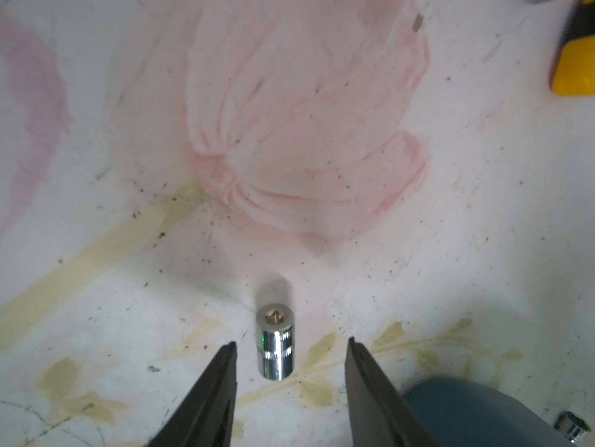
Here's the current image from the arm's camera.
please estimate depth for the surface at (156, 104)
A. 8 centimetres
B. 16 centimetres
A.
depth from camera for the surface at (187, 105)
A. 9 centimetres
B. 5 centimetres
A.
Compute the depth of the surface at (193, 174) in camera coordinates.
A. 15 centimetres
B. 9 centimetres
B.
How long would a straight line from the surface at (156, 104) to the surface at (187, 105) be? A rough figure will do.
1 centimetre
